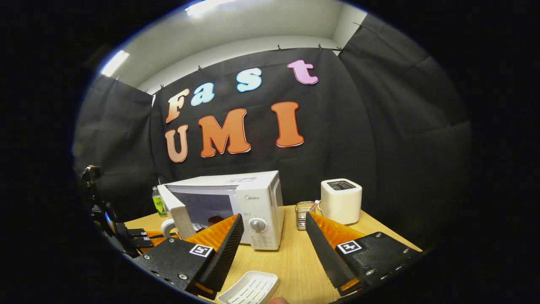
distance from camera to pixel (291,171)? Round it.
Approximately 73 cm.

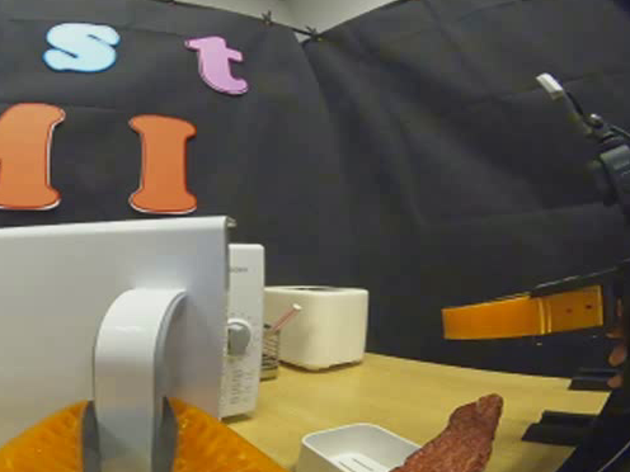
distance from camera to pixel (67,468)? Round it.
Approximately 7 cm.

